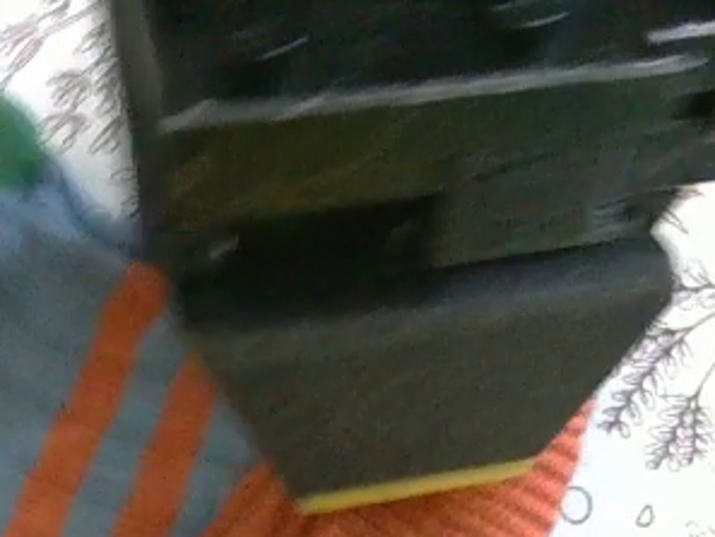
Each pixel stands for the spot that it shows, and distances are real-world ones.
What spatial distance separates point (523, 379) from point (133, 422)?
85 mm

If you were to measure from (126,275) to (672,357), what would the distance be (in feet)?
0.35

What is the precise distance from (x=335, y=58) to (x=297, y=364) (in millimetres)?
39

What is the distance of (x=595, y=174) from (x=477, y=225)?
0.036 feet

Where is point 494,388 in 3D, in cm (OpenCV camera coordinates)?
(1.7, 1.5, 11.9)

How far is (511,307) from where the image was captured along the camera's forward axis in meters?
0.11

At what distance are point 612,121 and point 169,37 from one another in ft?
0.12

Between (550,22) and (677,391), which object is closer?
(550,22)

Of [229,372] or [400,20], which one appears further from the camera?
[229,372]

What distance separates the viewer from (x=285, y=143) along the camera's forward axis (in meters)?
0.07

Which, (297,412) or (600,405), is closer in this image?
(297,412)

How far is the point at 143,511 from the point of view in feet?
0.55

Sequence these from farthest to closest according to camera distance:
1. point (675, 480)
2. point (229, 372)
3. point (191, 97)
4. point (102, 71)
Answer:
point (102, 71) → point (675, 480) → point (229, 372) → point (191, 97)

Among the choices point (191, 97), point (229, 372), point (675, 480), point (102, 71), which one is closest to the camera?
point (191, 97)

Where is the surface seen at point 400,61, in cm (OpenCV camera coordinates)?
(0.3, -1.7, 7.9)

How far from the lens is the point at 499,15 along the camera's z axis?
0.273ft

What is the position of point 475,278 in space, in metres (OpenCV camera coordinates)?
(0.013, 0.001, 0.105)

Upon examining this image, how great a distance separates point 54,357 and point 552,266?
111mm

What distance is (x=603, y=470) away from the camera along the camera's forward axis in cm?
17.2

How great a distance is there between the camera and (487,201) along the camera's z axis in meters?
0.08

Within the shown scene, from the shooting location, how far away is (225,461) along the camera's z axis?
0.549ft

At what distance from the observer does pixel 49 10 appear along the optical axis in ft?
0.77

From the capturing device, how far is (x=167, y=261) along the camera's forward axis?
0.10 metres
